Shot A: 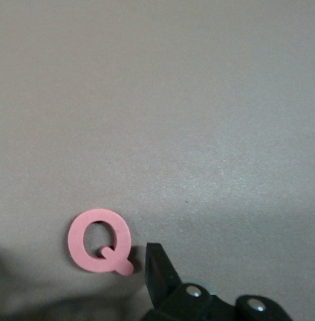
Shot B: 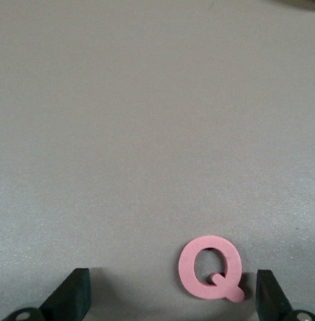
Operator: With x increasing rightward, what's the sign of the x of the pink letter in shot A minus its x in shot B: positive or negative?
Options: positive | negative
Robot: negative
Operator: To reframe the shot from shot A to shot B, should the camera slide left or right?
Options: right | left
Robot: left
